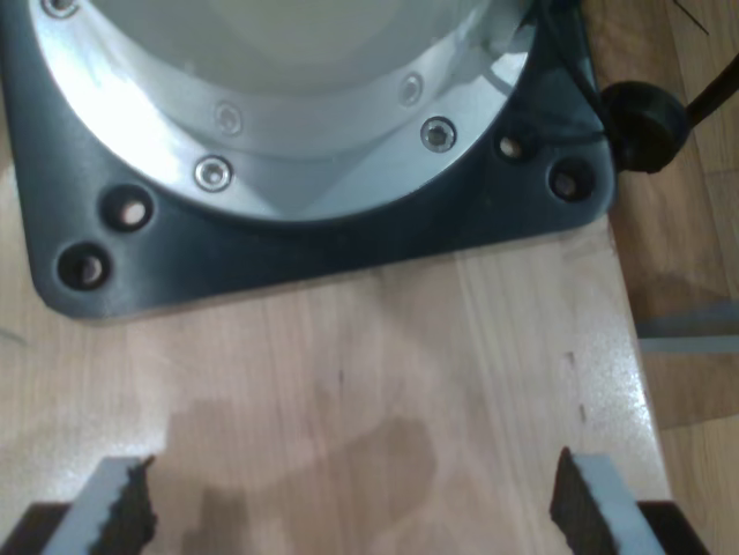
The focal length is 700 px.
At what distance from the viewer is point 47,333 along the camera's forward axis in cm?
17.5

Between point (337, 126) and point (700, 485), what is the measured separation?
101.0 cm

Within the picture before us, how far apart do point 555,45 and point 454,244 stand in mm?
53

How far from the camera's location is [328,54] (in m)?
0.090

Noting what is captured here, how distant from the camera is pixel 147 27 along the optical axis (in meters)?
0.087

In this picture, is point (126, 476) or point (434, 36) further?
point (126, 476)

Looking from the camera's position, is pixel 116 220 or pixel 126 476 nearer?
pixel 126 476

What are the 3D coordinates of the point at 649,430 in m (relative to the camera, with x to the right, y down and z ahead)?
(0.073, 0.039, 0.187)

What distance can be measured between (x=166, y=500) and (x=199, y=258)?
6.0 centimetres

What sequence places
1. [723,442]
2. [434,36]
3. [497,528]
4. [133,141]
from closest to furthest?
[434,36]
[133,141]
[497,528]
[723,442]

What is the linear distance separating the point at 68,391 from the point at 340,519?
7.4 cm

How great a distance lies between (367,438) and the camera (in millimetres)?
180

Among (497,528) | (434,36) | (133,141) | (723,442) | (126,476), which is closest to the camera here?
(434,36)

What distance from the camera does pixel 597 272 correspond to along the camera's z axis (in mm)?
190

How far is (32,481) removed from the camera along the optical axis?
17.2cm

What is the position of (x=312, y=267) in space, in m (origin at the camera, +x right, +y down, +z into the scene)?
(-0.014, -0.004, 0.167)

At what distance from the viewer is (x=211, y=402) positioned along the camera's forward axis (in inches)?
6.98

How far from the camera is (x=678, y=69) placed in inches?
41.77

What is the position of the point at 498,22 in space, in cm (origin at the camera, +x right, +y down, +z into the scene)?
(1.9, -3.9, 10.5)

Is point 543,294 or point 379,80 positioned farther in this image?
point 543,294

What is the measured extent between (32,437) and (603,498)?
0.440ft

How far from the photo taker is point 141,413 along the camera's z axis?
0.176 m

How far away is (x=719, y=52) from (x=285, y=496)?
111.9cm
